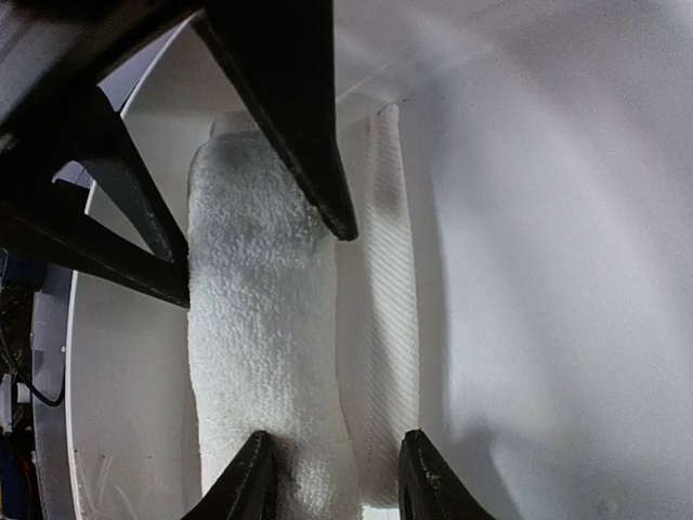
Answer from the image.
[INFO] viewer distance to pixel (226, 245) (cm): 10.1
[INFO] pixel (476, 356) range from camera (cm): 10.4
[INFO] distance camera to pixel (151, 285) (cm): 9.8
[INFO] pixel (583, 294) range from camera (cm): 8.9
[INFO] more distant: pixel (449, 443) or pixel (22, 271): pixel (22, 271)
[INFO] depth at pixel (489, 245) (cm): 11.0
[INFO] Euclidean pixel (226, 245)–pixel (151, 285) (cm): 2.6
